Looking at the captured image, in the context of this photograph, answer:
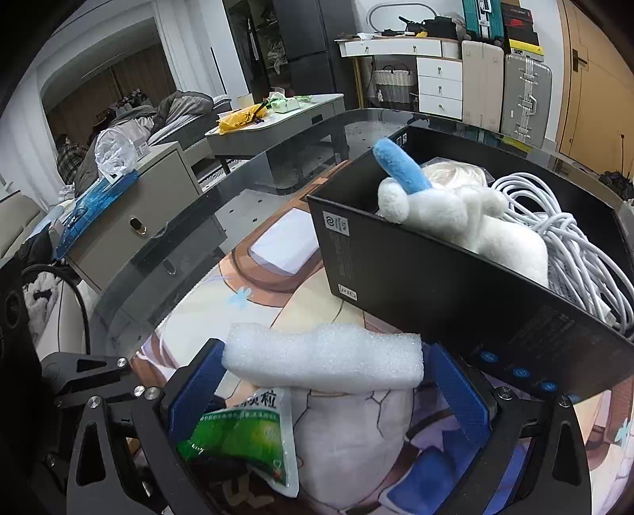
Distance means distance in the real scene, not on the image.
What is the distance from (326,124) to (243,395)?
49.6 cm

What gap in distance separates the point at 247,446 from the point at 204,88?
3814 mm

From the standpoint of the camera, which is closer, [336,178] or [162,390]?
[162,390]

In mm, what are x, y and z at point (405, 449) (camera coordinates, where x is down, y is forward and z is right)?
(86, 92, 38)

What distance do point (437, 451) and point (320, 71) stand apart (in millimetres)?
2435

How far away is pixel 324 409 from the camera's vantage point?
0.113m

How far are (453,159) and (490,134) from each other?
1.142ft

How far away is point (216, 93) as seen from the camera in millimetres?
2411

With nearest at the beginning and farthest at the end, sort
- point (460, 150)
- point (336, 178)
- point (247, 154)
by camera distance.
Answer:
1. point (336, 178)
2. point (460, 150)
3. point (247, 154)

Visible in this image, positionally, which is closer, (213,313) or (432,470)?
(432,470)

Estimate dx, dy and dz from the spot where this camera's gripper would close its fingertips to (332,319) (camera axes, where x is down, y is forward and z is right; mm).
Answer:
(-9, 17, 1)

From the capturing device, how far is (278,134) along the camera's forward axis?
865 mm

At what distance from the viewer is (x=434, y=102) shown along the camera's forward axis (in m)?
1.368

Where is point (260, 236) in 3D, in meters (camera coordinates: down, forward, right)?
(-0.033, 0.208, -0.061)

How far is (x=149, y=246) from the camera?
0.836 feet

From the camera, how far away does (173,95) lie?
3.900 ft

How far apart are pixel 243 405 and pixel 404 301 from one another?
0.094m

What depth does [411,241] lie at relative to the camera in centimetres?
8.1

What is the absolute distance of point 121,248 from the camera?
1.503 ft

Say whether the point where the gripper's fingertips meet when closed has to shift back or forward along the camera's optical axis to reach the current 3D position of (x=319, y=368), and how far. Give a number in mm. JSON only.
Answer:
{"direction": "back", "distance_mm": 32}

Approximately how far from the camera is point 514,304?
6.6 cm

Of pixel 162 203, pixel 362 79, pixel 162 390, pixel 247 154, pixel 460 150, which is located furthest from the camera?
pixel 362 79

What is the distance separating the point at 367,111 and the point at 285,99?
655 millimetres

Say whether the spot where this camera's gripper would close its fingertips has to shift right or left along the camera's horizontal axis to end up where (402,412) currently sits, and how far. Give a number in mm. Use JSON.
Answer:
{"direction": "right", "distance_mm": 36}

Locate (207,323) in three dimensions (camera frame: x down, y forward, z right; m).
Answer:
(0.035, 0.158, -0.088)

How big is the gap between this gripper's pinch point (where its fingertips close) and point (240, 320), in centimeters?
6.7

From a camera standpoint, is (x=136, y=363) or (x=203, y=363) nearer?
(x=203, y=363)
